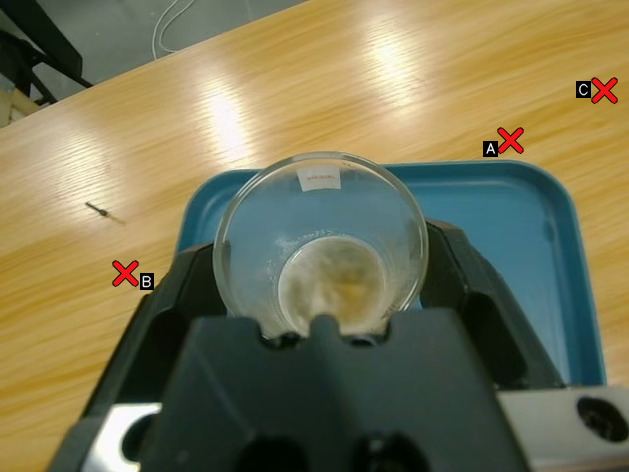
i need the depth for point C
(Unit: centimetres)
19.3
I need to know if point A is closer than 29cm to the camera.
Yes
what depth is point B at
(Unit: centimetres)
20.8
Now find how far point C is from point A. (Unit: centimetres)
7.8
